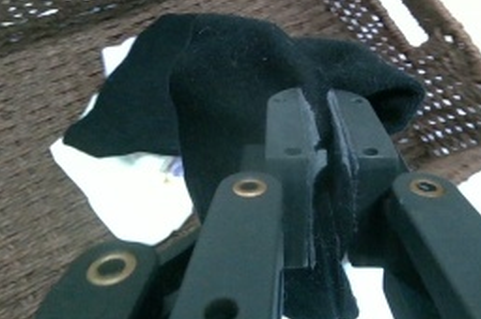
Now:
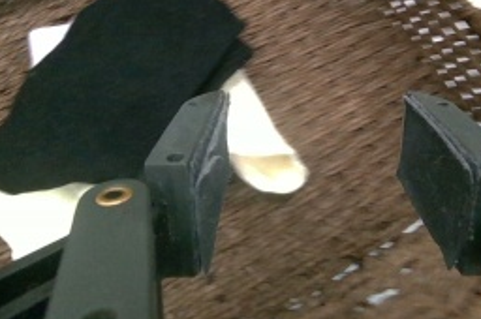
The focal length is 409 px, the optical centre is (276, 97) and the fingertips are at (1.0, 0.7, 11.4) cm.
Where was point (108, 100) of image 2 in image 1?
[161, 98]
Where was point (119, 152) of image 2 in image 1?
[170, 134]
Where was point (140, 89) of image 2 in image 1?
[185, 91]
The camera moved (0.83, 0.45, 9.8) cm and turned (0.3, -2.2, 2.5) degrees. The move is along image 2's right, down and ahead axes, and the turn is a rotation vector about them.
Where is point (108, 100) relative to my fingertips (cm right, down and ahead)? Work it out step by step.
In image 1: (161, 98)
Lens distortion: small
Corrected for the turn = (161, 98) rotated by (-0.3, 2.2, -2.5) degrees = (178, 105)
Parallax in x = 178 - 108 = 70 px
Pixels from centre = 178 - 276 = -98 px
Depth = (focal length * move right - pixels from centre * move ahead) / parallax = (409 * 0.83 - (-98) * 9.8) / 70 = (339.47 - (-960.4)) / 70 = 1299.87 / 70 = 18.6 cm
Right of the camera = (x - centre x) * depth / focal length = (108 - 276) * 18.6 / 409 = -7.6 cm
Down from the camera = (y - centre y) * depth / focal length = (100 - 97) * 18.6 / 409 = 0.1 cm
Offset = (right, down, depth) - fingertips = (-7.6, 0.1, 18.6) - (1.0, 0.7, 11.4) = (-8.6, -0.6, 7.2) cm
Between the fingers? no
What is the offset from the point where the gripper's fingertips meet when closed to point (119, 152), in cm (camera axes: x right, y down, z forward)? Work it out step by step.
In image 1: (170, 134)
Lens distortion: small
Corrected for the turn = (170, 134) rotated by (-0.3, 2.2, -2.5) degrees = (188, 140)
Parallax in x = 188 - 119 = 69 px
Pixels from centre = 188 - 276 = -88 px
Depth = (focal length * move right - pixels from centre * move ahead) / parallax = (409 * 0.83 - (-88) * 9.8) / 69 = (339.47 - (-862.4)) / 69 = 1201.87 / 69 = 17.4 cm
Right of the camera = (x - centre x) * depth / focal length = (119 - 276) * 17.4 / 409 = -6.7 cm
Down from the camera = (y - centre y) * depth / focal length = (152 - 97) * 17.4 / 409 = 2.3 cm
Offset = (right, down, depth) - fingertips = (-6.7, 2.3, 17.4) - (1.0, 0.7, 11.4) = (-7.7, 1.6, 6.0) cm
Between the fingers? no
